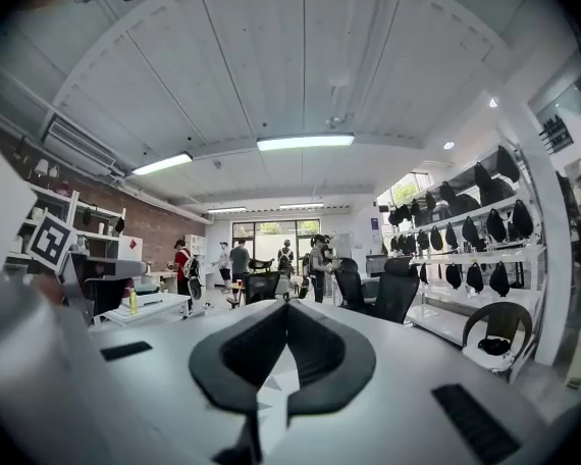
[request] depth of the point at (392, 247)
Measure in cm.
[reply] In camera coordinates, the point at (392, 247) has a depth of 221.5 centimeters.
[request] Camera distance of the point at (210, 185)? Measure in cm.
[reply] The camera sees the point at (210, 185) at a depth of 327.5 centimeters.
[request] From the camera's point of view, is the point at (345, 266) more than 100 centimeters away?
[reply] Yep
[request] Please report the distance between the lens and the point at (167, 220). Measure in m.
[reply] The estimated depth of the point at (167, 220) from the camera is 3.801 meters.
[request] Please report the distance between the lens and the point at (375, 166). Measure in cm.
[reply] The estimated depth of the point at (375, 166) from the camera is 273.4 centimeters.
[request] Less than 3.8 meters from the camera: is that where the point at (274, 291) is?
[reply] Yep
